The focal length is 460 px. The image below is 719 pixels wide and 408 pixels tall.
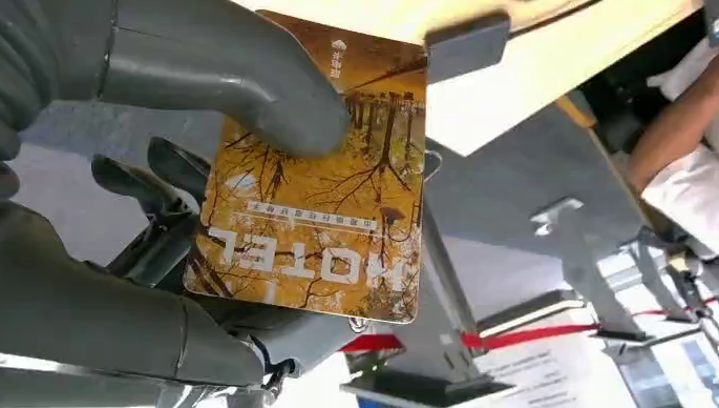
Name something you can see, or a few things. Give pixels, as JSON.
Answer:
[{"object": "orange-brown hotel card", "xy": [316, 187]}]

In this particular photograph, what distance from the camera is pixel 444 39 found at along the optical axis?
352 mm

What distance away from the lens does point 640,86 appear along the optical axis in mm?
765

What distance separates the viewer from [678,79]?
70.6cm

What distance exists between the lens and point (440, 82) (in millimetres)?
417

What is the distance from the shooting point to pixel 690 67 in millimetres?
686

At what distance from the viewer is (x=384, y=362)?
3.621ft

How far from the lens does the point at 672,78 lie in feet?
2.348
